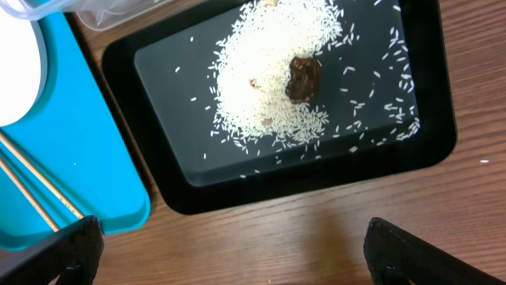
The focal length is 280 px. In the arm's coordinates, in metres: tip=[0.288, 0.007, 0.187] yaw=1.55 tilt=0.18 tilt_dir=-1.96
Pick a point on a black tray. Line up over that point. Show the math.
Black tray: pixel (193, 192)
Spot straight below the gripper: (266, 98)
Error right in the image ≈ -0.079 m
Error up in the image ≈ -0.116 m
Image right, in the arm's axes = (cos(yaw), sin(yaw)) = (cos(1.55), sin(1.55)) = (0.021, 1.000)
Image up, in the arm's axes = (-sin(yaw), cos(yaw)) = (-1.000, 0.021)
Move = error right · image right + error up · image up = -0.079 · (0.021, 1.000) + (-0.116) · (-1.000, 0.021) = (0.114, -0.081) m
New position = tip + move = (0.288, 0.007) + (0.114, -0.081) = (0.402, -0.074) m
Length of the move = √(0.114² + (-0.081)²) = 0.140 m
Already lined up (within 0.02 m)? 0.140 ≥ 0.02, so no
